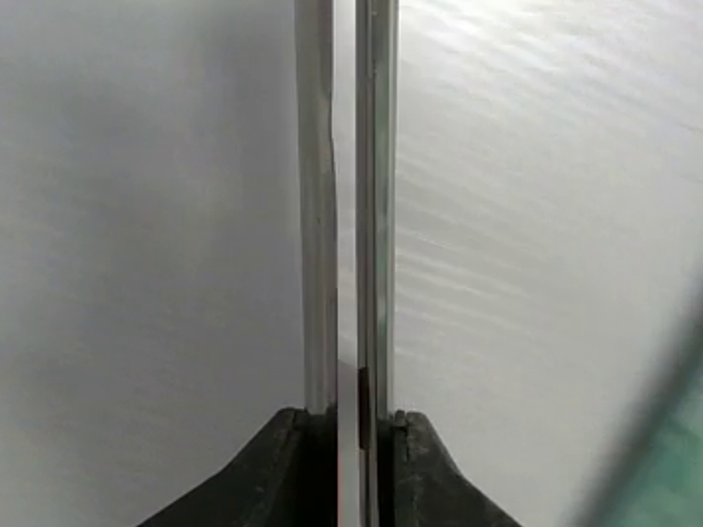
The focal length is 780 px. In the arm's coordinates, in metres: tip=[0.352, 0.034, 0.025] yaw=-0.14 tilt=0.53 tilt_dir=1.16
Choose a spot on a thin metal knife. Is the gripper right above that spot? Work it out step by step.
Thin metal knife: at (380, 158)
Going straight down, the gripper lands at: (349, 418)
Gap right in the picture ≈ 0.007 m
Gap up in the picture ≈ 0.049 m
Picture right, in the arm's axes = (cos(yaw), sin(yaw)) = (cos(-0.14), sin(-0.14)) = (0.990, -0.140)
Picture up, in the arm's axes = (-sin(yaw), cos(yaw)) = (0.140, 0.990)
Move = gap right · picture right + gap up · picture up = 0.007 · (0.990, -0.140) + 0.049 · (0.140, 0.990) = (0.014, 0.048) m
Target = tip + move = (0.352, 0.034) + (0.014, 0.048) = (0.366, 0.082) m
Length of the move = √(0.014² + 0.048²) = 0.050 m
Lined up (within 0.02 m)? 0.050 ≥ 0.02, so no
